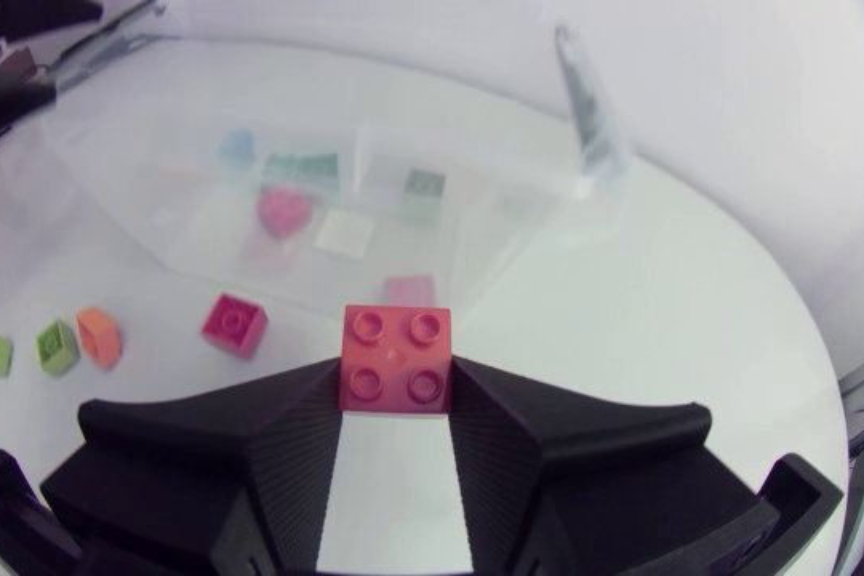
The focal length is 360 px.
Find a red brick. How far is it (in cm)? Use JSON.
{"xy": [236, 325], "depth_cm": 21.3}
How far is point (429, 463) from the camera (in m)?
0.19
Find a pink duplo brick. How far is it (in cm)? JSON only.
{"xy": [397, 359], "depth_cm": 9.6}
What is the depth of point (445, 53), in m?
0.20
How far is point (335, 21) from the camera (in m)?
0.20
